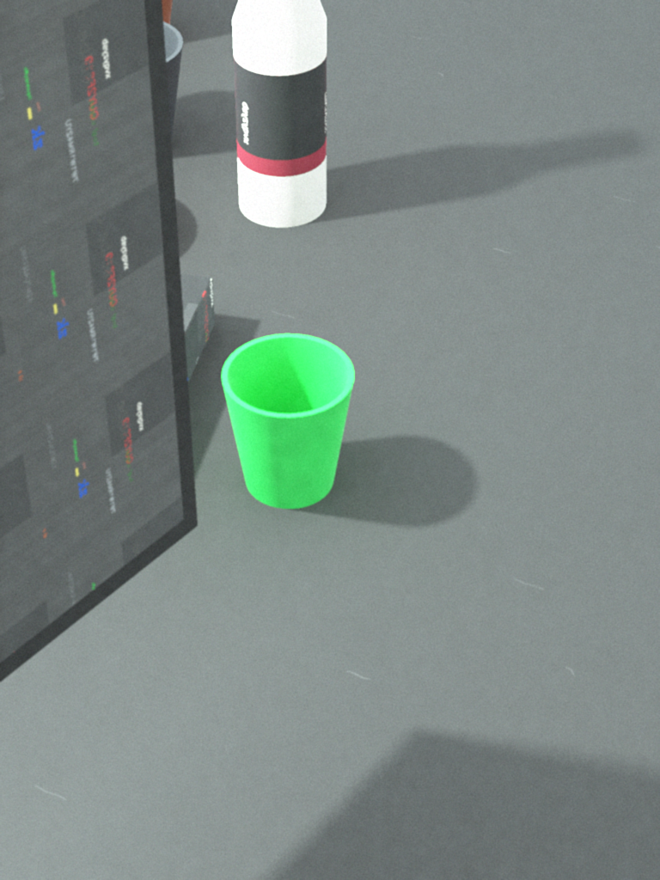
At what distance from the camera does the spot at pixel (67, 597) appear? 671 millimeters.
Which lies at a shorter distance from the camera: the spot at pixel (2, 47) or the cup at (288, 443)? The spot at pixel (2, 47).
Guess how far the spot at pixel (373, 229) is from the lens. 1116 millimeters.
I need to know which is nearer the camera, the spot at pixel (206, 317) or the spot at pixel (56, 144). The spot at pixel (56, 144).
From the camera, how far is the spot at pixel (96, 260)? 593 millimeters.
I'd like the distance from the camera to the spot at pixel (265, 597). 859 millimeters.
